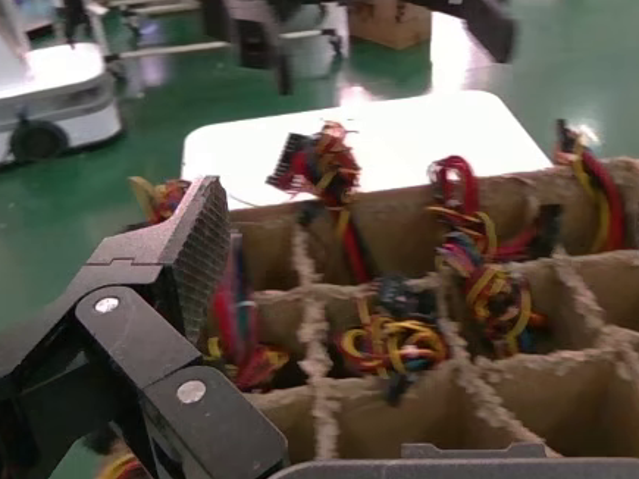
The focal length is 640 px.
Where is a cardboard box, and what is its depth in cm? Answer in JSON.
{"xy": [390, 21], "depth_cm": 311.9}
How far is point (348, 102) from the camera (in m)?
2.794
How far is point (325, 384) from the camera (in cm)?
38.1
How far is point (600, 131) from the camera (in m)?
2.597
